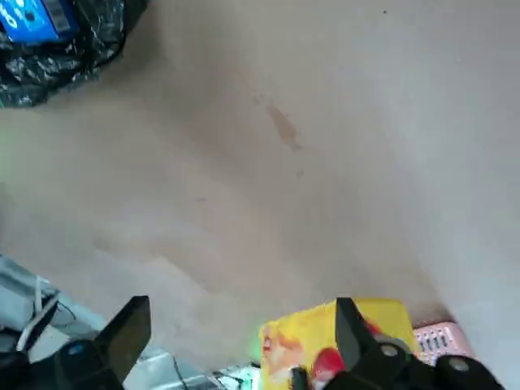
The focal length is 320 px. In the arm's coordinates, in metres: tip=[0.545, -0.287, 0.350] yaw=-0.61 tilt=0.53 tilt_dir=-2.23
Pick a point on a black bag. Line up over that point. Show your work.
Black bag: pixel (35, 71)
Spot straight below the gripper: (267, 80)
Error right in the image ≈ -0.293 m
Error up in the image ≈ 0.025 m
Image right, in the arm's axes = (cos(yaw), sin(yaw)) = (cos(-0.61), sin(-0.61)) = (0.820, -0.573)
Image up, in the arm's axes = (-sin(yaw), cos(yaw)) = (0.573, 0.820)
Move = error right × image right + error up × image up = -0.293 × (0.820, -0.573) + 0.025 × (0.573, 0.820) = (-0.226, 0.188) m
Goal = tip + move = (0.545, -0.287) + (-0.226, 0.188) = (0.319, -0.099) m
Distance to move = √((-0.226)² + 0.188²) = 0.294 m
Lined up already (within 0.02 m)? 0.294 ≥ 0.02, so no
